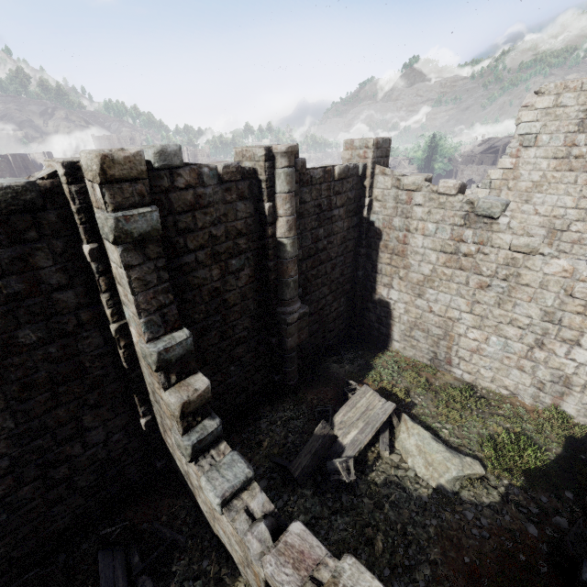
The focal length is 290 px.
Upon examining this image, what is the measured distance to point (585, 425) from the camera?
8.56 metres

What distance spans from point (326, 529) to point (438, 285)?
26.9 feet

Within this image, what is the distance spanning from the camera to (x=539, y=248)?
8219 mm

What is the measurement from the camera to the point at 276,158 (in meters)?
7.61

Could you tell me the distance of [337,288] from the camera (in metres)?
12.1

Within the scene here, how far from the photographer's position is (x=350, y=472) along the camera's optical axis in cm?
752

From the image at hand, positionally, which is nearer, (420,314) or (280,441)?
(280,441)

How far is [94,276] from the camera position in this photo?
5551mm

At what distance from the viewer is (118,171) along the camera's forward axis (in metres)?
4.59

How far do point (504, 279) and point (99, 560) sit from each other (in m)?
12.6

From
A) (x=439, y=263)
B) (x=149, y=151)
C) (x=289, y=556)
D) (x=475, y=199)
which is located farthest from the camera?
(x=439, y=263)

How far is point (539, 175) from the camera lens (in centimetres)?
1144

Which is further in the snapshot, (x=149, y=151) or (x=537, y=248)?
(x=537, y=248)

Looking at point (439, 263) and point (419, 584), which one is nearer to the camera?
point (419, 584)

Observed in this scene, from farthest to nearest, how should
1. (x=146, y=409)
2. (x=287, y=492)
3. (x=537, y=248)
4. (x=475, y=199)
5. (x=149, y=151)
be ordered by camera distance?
(x=475, y=199), (x=537, y=248), (x=287, y=492), (x=146, y=409), (x=149, y=151)

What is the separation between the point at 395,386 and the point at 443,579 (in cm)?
564

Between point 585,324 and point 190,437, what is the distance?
416 inches

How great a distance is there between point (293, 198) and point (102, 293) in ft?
16.9

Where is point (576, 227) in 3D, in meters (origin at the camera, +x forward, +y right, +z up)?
(11.02, 10.63, 2.46)

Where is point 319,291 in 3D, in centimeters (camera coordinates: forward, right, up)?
(1127, 100, 9)

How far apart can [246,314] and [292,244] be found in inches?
99.0

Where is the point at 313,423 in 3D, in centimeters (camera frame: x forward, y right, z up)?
(971, 65, -429)

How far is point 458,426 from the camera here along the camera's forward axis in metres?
9.21
